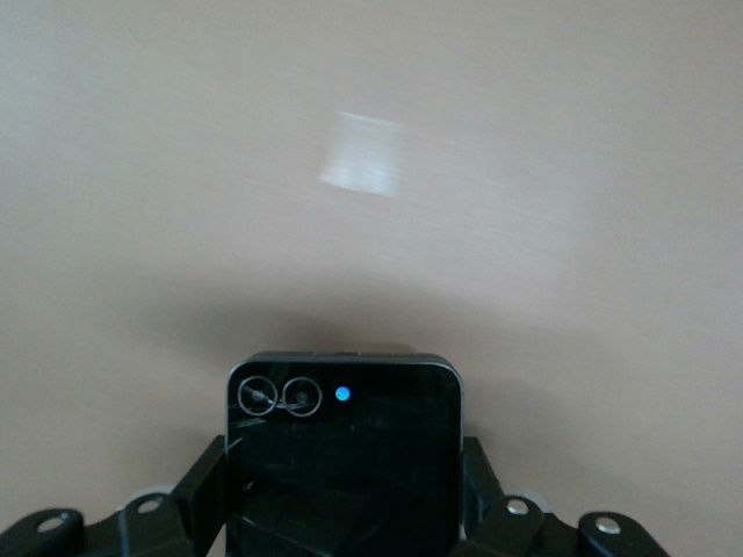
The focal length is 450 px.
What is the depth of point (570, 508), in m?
0.187
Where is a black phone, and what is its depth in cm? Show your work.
Location: (344, 441)
Endpoints: (226, 454), (461, 454)
Size in the image = 461 - 226 = 235 px
Actual size ~ 7.0 cm
Distance from the camera = focal length * actual size / size in the image = 450 * 7.0 / 235 = 13.4 cm
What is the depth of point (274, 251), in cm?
18.5
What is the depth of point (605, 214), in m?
0.180
